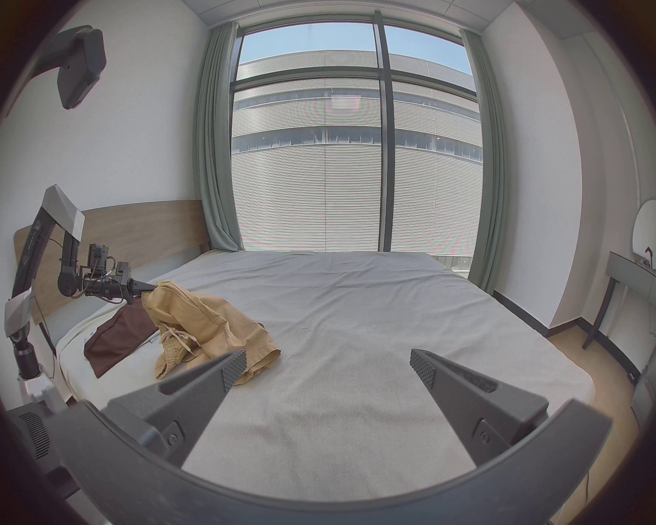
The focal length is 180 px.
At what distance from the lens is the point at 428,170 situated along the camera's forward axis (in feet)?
4.220

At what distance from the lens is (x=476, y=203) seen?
131.3cm

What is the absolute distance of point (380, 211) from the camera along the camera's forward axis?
1.493 meters

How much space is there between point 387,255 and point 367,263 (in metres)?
0.267

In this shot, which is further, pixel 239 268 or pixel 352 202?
pixel 352 202

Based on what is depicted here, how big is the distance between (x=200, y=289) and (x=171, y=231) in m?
0.707

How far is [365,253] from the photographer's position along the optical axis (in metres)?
1.375

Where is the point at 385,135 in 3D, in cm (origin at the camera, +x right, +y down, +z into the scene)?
(47.0, -103.9, 122.6)

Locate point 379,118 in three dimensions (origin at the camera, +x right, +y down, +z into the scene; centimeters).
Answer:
(45.9, -127.2, 126.7)

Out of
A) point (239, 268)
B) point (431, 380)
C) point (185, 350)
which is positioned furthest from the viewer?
point (239, 268)

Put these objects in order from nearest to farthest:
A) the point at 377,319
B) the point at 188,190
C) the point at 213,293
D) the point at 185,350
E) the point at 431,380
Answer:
the point at 431,380 → the point at 185,350 → the point at 377,319 → the point at 213,293 → the point at 188,190

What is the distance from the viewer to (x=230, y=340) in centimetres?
37.3

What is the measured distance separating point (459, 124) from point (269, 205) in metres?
1.923

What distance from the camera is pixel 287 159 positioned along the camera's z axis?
1.359 m

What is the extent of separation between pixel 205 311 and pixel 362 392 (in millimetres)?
450

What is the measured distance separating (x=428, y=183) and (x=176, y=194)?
2.100 meters

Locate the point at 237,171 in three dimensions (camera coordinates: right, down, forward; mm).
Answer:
(-802, -810, 1363)

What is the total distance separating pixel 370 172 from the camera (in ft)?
4.631

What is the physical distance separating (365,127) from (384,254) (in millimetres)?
1112

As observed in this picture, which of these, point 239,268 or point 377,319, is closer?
point 377,319

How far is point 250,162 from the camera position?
1349 millimetres

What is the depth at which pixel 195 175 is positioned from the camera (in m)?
1.259

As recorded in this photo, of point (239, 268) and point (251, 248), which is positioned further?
point (251, 248)
